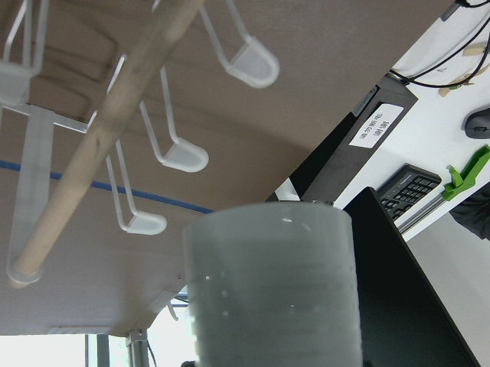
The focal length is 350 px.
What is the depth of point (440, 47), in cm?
54.0
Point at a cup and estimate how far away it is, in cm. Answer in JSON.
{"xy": [271, 265], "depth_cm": 11.2}
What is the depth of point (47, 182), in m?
0.272
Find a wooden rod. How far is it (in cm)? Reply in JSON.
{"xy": [172, 17], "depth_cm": 13.0}
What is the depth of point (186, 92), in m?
0.357
